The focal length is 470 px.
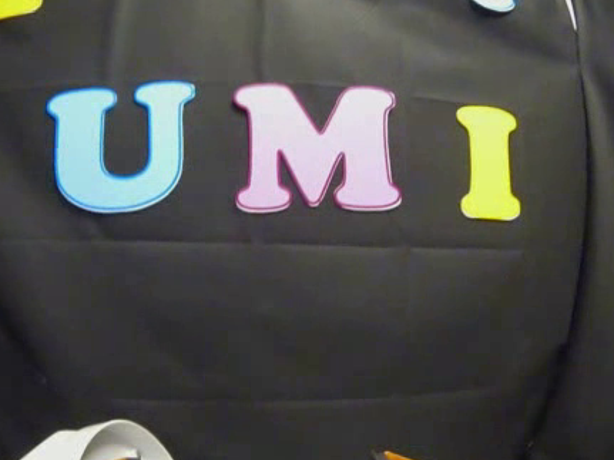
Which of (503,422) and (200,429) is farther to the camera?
(503,422)

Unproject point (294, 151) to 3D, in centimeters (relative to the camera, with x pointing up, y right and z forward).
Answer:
(19.4, -2.6, 99.5)

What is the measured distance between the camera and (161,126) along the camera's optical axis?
0.947 m

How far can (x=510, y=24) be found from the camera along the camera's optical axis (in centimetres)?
114.4

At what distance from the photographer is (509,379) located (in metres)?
1.067

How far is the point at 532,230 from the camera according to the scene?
3.580ft

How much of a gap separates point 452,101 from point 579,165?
430mm

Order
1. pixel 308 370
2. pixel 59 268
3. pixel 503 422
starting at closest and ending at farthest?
pixel 59 268 < pixel 308 370 < pixel 503 422

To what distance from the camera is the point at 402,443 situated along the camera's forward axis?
3.314ft

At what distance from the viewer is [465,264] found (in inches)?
41.24

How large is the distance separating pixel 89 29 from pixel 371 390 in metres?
1.189

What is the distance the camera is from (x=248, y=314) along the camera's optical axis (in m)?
0.952

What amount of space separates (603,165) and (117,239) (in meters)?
1.251

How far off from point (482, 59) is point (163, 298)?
1047 mm

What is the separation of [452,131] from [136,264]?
0.802 meters

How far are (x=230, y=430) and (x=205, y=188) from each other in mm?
613

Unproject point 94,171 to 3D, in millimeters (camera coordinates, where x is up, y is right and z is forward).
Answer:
(150, -445, 912)

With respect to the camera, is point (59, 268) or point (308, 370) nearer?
point (59, 268)

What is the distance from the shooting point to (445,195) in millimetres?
1050

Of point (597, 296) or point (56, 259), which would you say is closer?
point (56, 259)

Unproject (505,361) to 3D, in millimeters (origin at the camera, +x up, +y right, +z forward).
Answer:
(-365, 508, 1063)

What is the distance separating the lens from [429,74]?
1.075 metres

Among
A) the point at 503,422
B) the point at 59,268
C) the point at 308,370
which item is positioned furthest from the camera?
the point at 503,422
